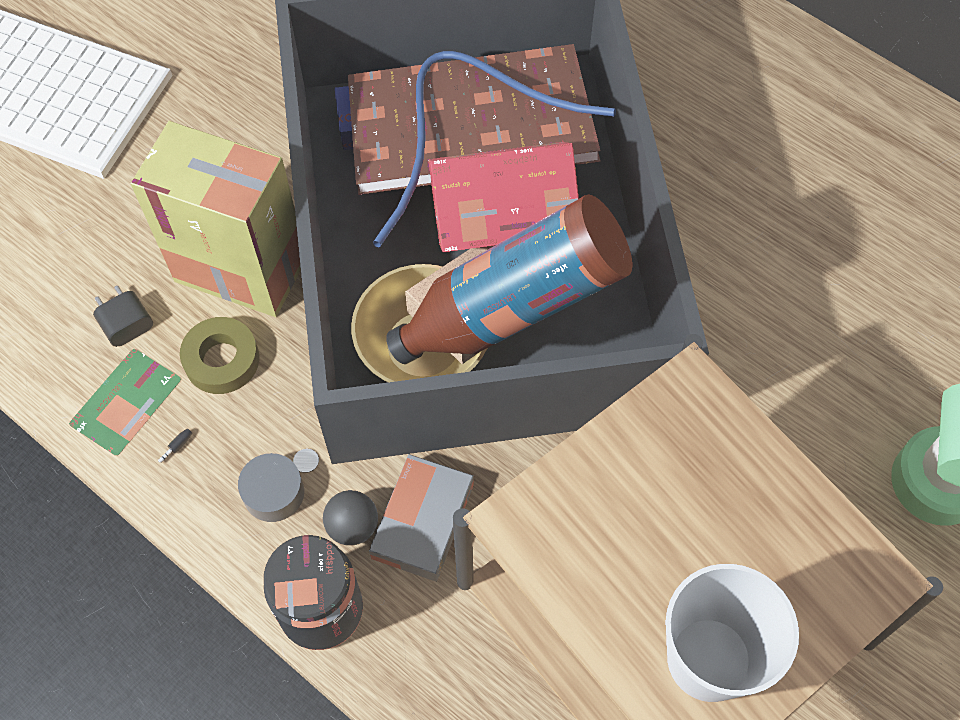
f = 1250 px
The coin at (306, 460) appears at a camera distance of 103.5 cm.
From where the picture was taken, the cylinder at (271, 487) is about 100.1 cm away.
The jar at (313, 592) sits 89.1 cm from the camera.
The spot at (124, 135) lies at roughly 116.7 cm from the camera.
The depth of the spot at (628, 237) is 112.8 cm.
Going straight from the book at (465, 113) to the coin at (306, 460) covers 33.2 cm.
